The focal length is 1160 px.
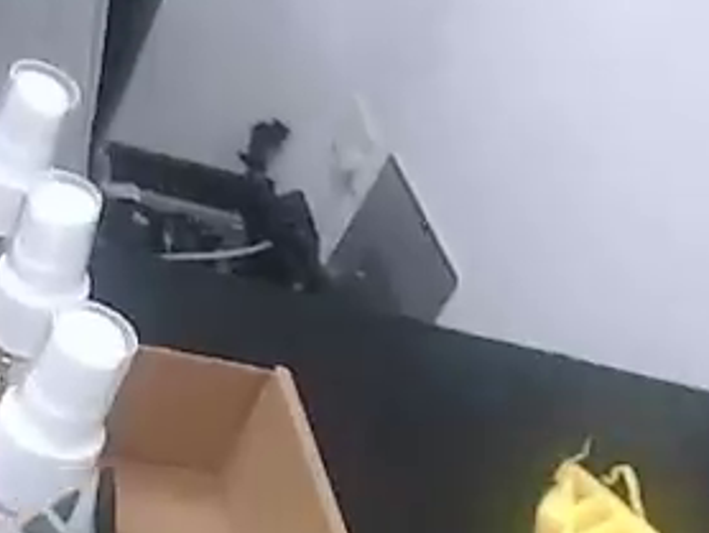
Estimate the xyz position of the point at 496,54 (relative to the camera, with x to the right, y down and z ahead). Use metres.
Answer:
(0.154, -0.232, 1.300)

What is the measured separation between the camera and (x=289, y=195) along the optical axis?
67.78 inches

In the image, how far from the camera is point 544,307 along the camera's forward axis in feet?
3.87

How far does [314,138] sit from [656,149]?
26.64 inches

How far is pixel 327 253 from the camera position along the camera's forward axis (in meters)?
1.59

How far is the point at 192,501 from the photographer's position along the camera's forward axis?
1.358 feet

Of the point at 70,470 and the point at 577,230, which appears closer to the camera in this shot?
the point at 70,470

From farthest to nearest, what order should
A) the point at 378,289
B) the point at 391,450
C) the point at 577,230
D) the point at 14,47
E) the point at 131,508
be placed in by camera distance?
the point at 378,289, the point at 577,230, the point at 14,47, the point at 391,450, the point at 131,508

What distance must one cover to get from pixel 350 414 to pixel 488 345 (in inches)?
4.69

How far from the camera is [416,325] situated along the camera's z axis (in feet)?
1.86

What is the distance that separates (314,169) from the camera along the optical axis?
1.65 metres

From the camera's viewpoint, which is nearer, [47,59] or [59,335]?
[59,335]

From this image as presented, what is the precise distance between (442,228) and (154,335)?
899 mm

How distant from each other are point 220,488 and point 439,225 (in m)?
0.95

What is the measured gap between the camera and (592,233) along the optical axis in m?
1.13

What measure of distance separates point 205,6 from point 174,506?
1700mm

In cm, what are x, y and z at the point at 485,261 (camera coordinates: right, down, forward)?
(14.1, -0.5, 127.2)

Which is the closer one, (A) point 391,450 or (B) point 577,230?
(A) point 391,450

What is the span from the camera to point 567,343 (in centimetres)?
113.9

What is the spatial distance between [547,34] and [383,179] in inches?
12.75

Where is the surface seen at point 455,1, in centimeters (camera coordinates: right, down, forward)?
(11.6, -31.0, 138.1)

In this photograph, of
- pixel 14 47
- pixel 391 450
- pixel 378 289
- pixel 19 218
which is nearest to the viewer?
pixel 19 218

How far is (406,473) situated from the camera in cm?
47.3
